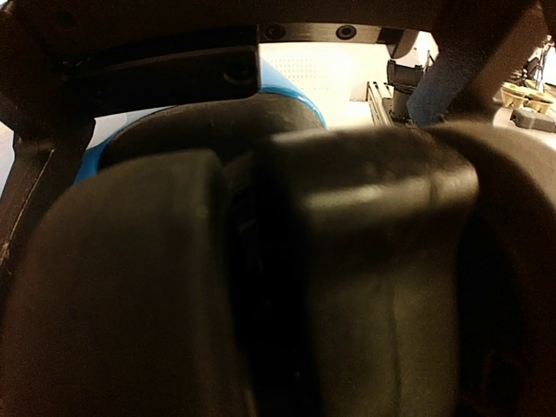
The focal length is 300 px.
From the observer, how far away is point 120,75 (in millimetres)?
67

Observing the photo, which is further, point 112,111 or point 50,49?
point 112,111

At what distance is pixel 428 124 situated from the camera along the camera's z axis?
69 millimetres

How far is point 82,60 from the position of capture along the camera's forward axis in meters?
0.064

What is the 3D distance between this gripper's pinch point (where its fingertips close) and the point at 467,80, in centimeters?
10.0

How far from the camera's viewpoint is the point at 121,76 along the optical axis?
6.8cm

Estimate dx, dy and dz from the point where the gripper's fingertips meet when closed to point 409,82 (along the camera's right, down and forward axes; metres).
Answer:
(0.251, -0.268, 0.367)

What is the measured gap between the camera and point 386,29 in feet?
0.231

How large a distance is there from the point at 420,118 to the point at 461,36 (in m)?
0.027

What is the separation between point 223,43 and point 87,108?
49 mm

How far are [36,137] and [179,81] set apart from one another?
0.142 ft

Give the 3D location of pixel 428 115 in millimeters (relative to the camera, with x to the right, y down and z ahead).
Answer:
(42, -23, 69)

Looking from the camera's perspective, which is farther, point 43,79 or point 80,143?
point 80,143

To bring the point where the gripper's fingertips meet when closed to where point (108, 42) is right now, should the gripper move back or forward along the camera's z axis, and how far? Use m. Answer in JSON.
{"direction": "back", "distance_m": 0.035}

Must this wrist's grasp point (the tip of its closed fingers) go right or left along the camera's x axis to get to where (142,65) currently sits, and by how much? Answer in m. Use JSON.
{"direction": "left", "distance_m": 0.032}

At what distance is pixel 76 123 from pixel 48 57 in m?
0.024

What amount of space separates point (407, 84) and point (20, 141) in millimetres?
554

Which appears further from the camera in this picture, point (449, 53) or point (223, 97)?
point (223, 97)

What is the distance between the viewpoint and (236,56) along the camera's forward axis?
0.065 metres

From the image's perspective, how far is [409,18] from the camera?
0.181ft

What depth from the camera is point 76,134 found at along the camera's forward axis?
7.6 cm

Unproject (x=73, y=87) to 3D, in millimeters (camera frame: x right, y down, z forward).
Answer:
(-57, -34, 69)

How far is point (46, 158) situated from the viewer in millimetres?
62

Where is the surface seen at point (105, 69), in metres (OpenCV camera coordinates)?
(-0.044, -0.035, 0.065)
